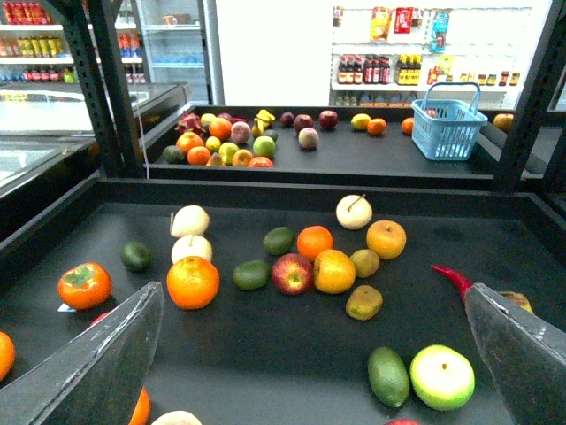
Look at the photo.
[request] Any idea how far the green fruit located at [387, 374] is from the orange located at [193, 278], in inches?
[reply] 13.8
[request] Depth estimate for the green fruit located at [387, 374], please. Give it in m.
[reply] 0.497
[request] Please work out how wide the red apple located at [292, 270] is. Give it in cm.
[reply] 7.9
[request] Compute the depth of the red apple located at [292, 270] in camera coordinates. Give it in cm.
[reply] 66.2
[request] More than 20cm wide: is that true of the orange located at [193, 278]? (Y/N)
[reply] N.
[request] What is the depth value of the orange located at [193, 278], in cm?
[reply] 62.2
